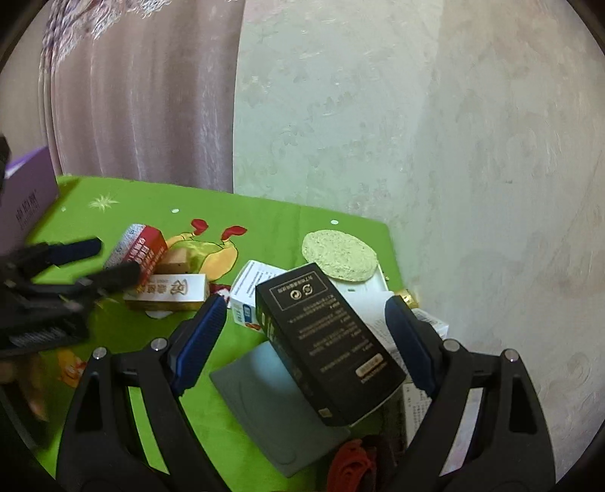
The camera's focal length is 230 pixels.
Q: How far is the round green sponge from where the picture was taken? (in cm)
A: ~21.8 centimetres
